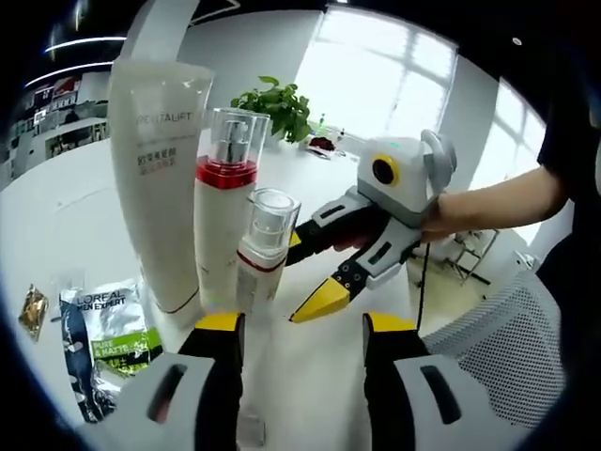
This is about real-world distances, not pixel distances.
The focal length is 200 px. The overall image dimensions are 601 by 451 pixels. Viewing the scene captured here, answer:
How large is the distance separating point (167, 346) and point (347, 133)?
7.815 ft

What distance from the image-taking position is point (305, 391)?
12.2 centimetres

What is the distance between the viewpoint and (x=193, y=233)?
11.8 centimetres

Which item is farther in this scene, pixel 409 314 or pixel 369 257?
pixel 409 314

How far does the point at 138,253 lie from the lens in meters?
0.081

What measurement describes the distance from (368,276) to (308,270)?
0.119 m

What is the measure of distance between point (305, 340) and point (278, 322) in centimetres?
3.2

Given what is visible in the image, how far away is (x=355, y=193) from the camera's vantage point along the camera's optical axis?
8.05 inches

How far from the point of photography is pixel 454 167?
0.130 meters

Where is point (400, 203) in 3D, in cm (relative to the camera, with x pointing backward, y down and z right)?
(-15.5, -1.8, 8.2)

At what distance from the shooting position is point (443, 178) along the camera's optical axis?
13.3 cm

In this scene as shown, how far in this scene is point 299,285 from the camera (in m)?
0.228

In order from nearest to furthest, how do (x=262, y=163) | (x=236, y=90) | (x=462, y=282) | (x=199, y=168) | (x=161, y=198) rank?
1. (x=161, y=198)
2. (x=199, y=168)
3. (x=262, y=163)
4. (x=462, y=282)
5. (x=236, y=90)

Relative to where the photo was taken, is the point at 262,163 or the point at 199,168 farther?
the point at 262,163

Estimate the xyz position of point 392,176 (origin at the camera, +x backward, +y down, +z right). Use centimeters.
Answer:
(-14.5, -3.9, 7.0)

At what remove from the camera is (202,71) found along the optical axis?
0.069 metres

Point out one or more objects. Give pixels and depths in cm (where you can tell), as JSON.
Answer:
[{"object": "small gold packet", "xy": [33, 310]}, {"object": "white table", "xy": [310, 376], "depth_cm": 13.6}, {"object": "potted plant", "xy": [277, 109], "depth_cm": 70.5}, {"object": "mesh chair", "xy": [507, 329]}, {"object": "small white clear-capped bottle", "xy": [263, 248]}, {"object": "tall white tube", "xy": [155, 178], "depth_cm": 7.2}]

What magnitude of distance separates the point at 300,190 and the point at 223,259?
0.370 metres
